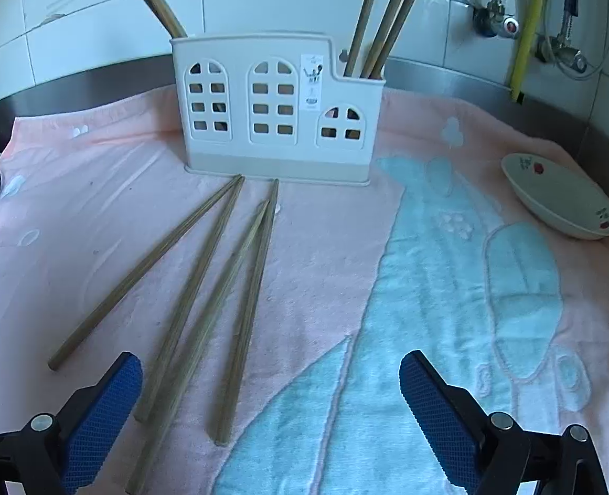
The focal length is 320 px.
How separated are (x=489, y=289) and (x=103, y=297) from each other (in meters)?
0.28

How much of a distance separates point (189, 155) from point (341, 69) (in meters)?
0.17

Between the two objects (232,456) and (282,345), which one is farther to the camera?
(282,345)

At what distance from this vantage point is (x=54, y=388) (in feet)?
0.43

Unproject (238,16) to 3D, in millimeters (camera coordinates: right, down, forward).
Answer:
(-77, -309, 342)

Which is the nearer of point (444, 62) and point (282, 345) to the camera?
point (282, 345)

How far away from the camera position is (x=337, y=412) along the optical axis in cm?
14.6

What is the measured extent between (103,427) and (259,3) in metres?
0.45

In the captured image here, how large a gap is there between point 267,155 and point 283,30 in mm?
210

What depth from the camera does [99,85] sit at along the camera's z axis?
1.199 feet

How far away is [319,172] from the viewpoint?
1.001ft

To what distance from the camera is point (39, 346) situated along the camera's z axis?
14.8 cm

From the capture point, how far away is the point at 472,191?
1.101 ft

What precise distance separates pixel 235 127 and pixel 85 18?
35.2cm

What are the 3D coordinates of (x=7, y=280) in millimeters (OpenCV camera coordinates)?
(-247, 24, 183)

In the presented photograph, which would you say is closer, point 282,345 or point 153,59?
point 282,345

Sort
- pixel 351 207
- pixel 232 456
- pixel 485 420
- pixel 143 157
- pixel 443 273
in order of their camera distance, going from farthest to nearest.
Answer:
pixel 143 157 → pixel 351 207 → pixel 443 273 → pixel 232 456 → pixel 485 420

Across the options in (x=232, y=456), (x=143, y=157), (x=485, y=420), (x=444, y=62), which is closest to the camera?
(x=485, y=420)

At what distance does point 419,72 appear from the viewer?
364 mm

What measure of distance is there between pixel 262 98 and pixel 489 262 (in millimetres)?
238

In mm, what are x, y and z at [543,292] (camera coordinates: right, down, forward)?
(203, 33, 215)

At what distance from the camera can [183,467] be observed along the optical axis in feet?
0.38

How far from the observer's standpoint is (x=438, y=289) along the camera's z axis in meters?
0.21
